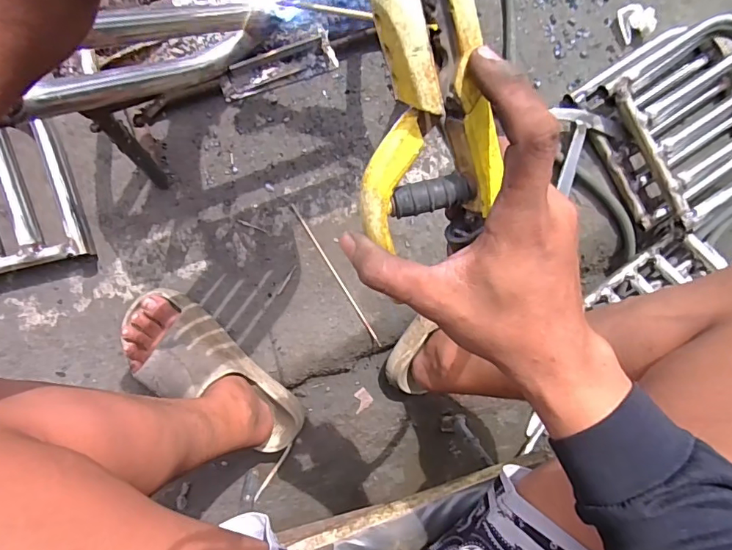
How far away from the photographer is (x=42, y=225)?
2.074 ft

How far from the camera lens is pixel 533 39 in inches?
28.80

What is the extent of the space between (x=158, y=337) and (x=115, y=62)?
352 millimetres

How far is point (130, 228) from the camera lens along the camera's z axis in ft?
2.107

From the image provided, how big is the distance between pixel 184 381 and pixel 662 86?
2.670ft

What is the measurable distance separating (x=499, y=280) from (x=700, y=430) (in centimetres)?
18.1

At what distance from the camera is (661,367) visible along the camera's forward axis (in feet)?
1.133

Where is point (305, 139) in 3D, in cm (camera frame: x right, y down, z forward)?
(-8.9, -19.4, 67.8)

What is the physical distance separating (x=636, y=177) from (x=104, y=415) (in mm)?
783

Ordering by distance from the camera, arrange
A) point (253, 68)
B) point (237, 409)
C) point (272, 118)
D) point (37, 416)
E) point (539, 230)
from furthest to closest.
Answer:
point (272, 118) → point (237, 409) → point (253, 68) → point (37, 416) → point (539, 230)

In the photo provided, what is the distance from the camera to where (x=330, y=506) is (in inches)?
29.47

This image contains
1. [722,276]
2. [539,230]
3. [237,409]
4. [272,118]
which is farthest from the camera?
[272,118]

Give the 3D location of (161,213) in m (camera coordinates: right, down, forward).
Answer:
(-0.292, -0.086, 0.650)

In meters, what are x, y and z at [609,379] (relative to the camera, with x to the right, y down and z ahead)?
(0.133, 0.058, 0.259)

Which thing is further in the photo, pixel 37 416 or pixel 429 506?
pixel 429 506

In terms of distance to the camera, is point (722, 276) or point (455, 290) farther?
point (722, 276)

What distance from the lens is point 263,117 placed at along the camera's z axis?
66.9 cm

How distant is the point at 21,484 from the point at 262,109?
56.2 centimetres

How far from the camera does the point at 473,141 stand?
24.6 centimetres

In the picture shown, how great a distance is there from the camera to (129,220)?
642 mm

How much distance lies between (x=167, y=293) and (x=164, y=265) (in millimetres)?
47

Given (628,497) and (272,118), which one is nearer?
(628,497)

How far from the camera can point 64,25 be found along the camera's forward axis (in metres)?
0.195
